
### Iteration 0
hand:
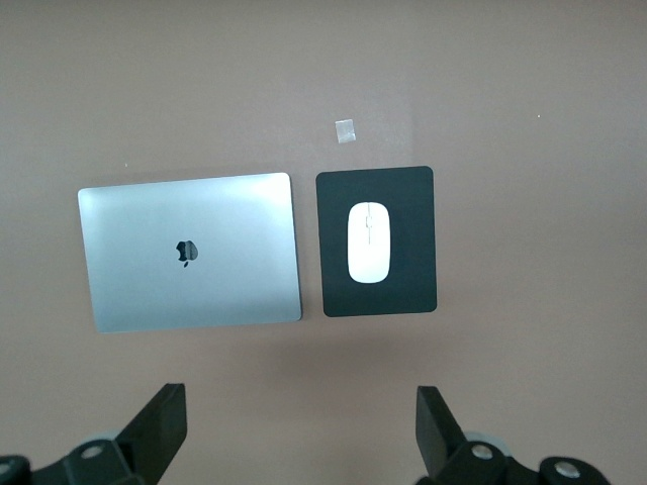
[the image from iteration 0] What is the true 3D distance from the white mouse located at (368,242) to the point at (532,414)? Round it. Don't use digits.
Thirty-five centimetres.

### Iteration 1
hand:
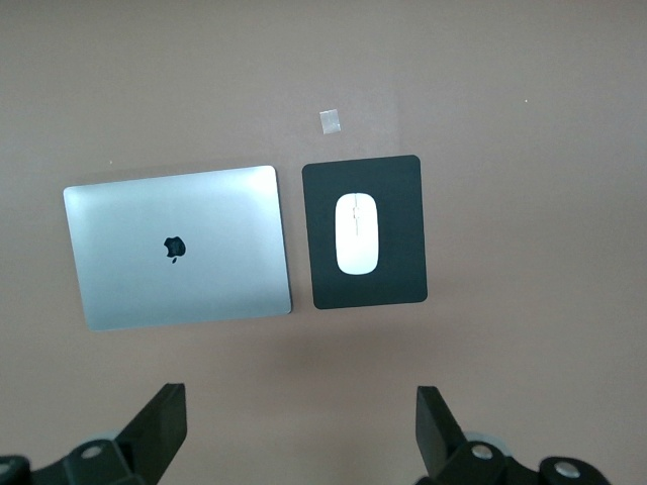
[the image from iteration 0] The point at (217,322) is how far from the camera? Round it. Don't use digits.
Fifty-seven centimetres.
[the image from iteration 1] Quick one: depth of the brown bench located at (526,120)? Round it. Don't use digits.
Fifty-two centimetres.
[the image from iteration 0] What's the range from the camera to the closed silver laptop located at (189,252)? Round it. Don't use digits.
Fifty-five centimetres.
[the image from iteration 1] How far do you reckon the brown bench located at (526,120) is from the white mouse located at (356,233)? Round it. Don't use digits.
Twenty-seven centimetres.
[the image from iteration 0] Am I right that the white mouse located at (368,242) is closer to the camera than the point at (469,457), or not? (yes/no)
No.
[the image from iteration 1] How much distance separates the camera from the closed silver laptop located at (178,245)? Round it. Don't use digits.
Fifty-five centimetres.
